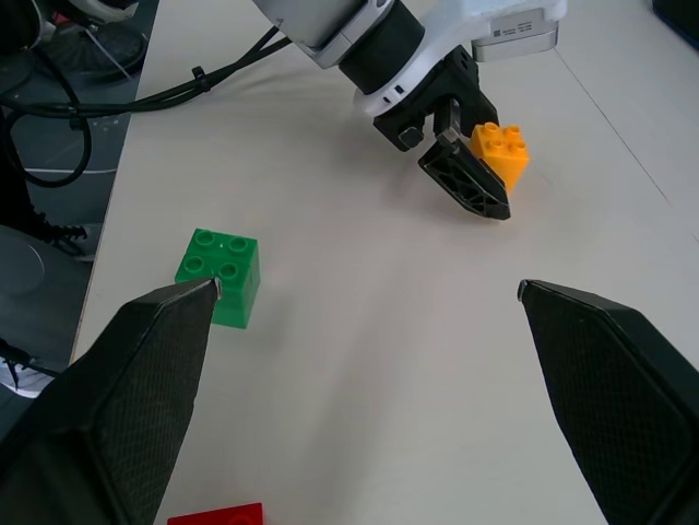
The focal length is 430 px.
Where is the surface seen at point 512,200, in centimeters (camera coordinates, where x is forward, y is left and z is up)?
(29.0, -11.4, 4.1)

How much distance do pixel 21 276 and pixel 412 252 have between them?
0.329m

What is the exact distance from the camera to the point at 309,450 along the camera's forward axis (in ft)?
0.618

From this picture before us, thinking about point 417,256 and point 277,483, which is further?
point 417,256

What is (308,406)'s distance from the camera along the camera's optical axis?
0.199 metres

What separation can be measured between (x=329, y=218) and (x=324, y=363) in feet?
0.307

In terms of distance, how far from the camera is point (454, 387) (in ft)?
0.697

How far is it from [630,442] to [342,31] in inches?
8.49

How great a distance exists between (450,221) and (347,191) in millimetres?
68

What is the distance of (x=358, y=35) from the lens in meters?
0.219

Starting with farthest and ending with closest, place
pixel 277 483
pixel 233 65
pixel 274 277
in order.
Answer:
pixel 233 65, pixel 274 277, pixel 277 483

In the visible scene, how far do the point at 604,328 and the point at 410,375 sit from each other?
151mm

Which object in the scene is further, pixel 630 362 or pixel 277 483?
pixel 277 483

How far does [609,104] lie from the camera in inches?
15.05

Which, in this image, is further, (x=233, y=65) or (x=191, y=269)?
(x=233, y=65)

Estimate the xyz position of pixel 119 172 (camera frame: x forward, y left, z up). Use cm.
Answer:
(27.6, 14.3, 5.7)

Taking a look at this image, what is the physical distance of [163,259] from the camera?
24.0cm

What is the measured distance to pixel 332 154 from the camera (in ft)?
0.980

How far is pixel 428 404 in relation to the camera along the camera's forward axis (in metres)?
0.207

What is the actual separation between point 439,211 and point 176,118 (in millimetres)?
198

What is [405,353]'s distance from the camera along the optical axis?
22.0cm

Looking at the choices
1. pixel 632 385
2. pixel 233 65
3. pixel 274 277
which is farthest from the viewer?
pixel 233 65

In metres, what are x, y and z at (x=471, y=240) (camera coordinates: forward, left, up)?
(0.266, -0.079, 0.013)
